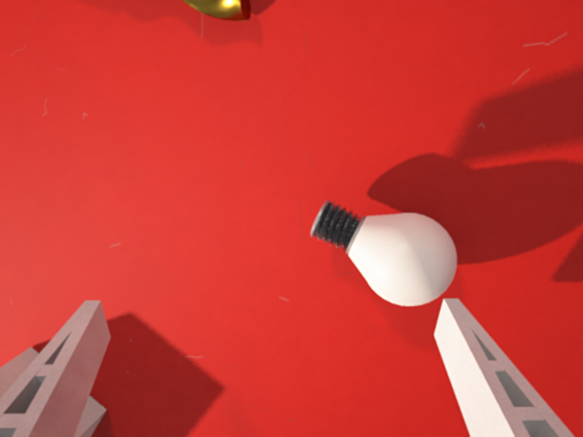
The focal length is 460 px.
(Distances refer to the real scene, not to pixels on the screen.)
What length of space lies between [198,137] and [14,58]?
7.7 centimetres

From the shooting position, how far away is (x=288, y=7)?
0.125 m

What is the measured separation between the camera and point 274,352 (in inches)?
6.57

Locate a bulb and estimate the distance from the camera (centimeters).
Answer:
[393,251], 11.4 centimeters

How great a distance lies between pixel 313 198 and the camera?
14.1cm

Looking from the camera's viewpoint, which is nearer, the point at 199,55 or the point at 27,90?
the point at 199,55

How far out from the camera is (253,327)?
166 millimetres

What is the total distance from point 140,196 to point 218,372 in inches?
2.96

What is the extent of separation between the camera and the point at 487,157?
0.121 meters

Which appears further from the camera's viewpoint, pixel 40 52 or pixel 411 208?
pixel 40 52

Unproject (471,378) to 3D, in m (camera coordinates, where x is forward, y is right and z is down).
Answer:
(0.101, 0.040, 0.035)

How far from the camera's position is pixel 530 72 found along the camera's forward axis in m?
0.111

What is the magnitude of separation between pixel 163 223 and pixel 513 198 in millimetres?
114

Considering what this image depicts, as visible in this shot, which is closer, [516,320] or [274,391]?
[516,320]

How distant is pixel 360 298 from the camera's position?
0.483 feet

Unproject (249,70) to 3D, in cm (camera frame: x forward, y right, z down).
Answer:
(13.5, -1.3, -4.4)

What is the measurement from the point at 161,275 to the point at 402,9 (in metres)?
0.122

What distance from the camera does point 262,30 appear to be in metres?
0.129
